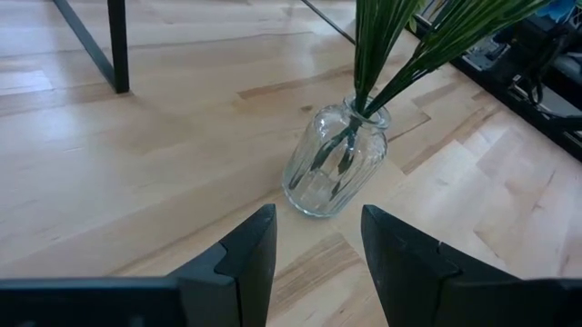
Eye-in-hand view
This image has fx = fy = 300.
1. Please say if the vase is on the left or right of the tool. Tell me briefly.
Right for the vase.
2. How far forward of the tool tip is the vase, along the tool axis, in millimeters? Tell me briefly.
Roughly 94 millimetres ahead of the tips.
